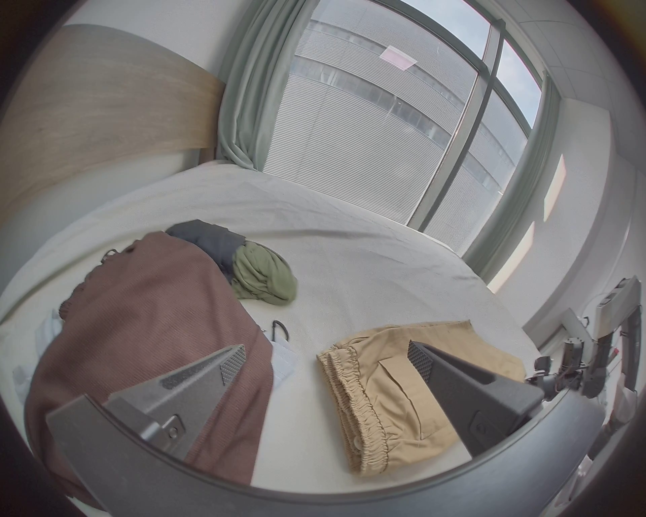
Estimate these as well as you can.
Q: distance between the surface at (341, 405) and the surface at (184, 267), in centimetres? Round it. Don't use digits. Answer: twenty-five centimetres
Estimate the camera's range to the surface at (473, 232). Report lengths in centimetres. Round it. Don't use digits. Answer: one hundred forty-one centimetres
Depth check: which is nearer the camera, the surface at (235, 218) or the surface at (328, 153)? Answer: the surface at (235, 218)
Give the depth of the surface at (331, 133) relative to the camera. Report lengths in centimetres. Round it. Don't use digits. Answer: one hundred one centimetres
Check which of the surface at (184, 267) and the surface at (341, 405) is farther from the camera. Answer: the surface at (184, 267)
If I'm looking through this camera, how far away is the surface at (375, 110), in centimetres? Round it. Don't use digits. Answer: ninety-three centimetres
